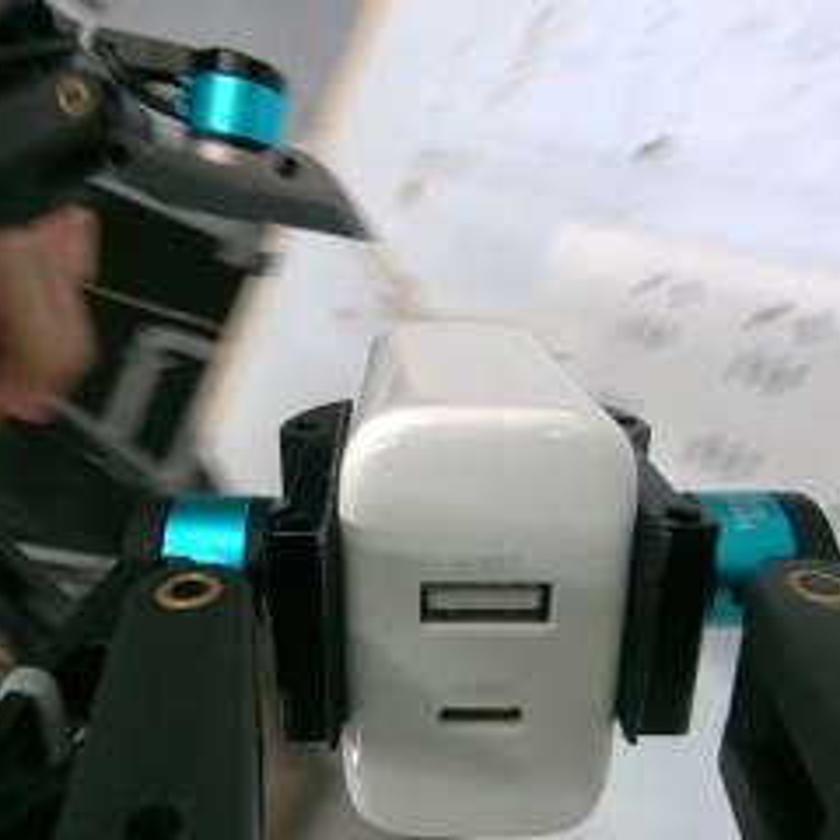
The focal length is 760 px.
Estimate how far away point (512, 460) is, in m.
0.076
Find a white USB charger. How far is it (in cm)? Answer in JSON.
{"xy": [484, 579], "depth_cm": 7.9}
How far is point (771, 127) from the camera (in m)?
0.249
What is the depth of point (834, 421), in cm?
17.9
